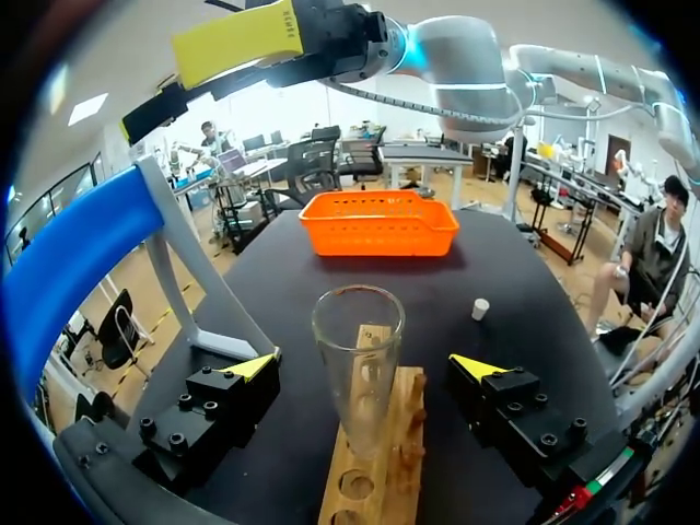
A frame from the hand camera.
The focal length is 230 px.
depth from camera for pixel [253, 338]
=> 0.24 metres
depth from camera for pixel [314, 456]
=> 0.17 metres
depth from camera for pixel [474, 246]
=> 0.46 metres
